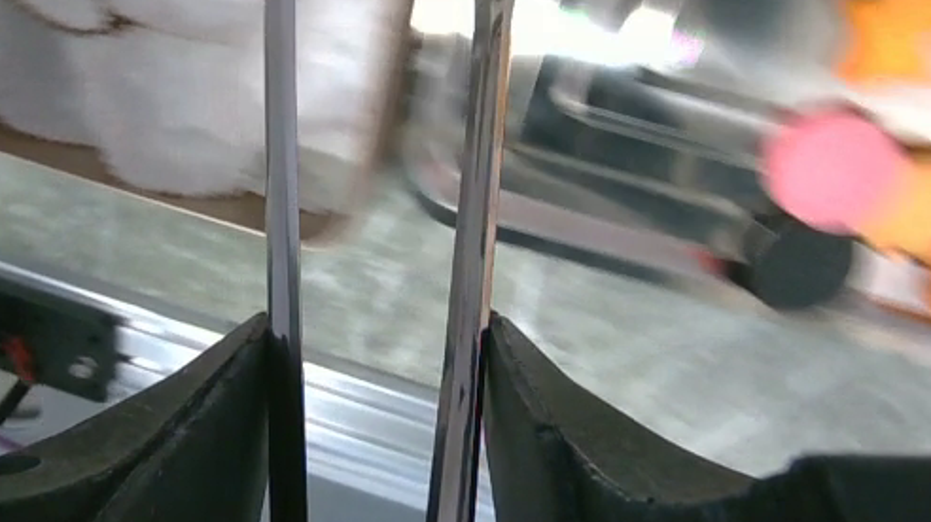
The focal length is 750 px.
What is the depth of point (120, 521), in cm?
6.8
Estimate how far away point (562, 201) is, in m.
0.334
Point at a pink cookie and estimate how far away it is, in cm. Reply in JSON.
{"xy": [831, 167], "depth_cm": 28.5}
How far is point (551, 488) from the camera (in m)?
0.073
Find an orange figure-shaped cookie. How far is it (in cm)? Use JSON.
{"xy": [928, 8], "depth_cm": 24.8}
